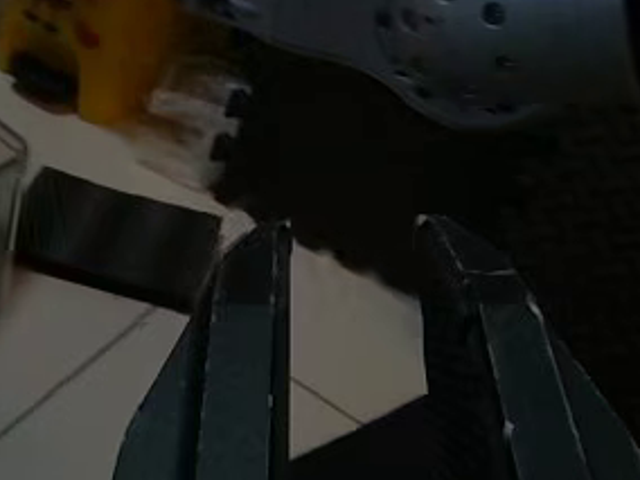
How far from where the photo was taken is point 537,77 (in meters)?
0.214

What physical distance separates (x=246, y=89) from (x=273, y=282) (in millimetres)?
887

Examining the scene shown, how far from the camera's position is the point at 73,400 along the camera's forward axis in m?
0.777

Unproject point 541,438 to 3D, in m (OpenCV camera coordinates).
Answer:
(0.018, 0.016, 0.077)

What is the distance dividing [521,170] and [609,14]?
664mm

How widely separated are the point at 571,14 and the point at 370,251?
30.18 inches

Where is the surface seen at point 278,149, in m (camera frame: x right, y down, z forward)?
(-0.045, -0.098, 0.958)

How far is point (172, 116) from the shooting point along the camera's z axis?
0.992 metres

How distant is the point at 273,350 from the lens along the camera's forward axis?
86mm

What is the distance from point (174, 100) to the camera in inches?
38.83

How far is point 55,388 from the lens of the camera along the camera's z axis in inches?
30.68

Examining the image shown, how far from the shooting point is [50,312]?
0.831 m

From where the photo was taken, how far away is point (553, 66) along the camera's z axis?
20.9 cm

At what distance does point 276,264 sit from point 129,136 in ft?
3.111

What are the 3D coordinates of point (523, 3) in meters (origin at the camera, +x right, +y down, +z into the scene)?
(0.047, -0.054, 0.204)

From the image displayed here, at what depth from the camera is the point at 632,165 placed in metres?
0.786
